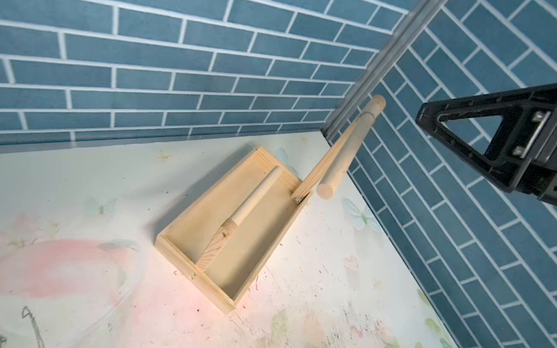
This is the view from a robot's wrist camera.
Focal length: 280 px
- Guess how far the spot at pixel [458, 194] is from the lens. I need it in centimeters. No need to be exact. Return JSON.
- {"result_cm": 63}
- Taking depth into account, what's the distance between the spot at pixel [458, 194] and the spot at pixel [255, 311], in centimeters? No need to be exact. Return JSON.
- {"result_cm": 48}
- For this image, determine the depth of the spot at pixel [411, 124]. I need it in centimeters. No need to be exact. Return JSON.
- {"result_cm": 69}
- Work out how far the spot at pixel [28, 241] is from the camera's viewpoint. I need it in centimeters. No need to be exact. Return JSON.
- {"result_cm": 33}
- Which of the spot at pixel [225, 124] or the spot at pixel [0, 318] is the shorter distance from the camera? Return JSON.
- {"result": "spot at pixel [0, 318]"}
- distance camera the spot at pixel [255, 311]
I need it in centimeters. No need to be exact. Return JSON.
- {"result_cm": 43}
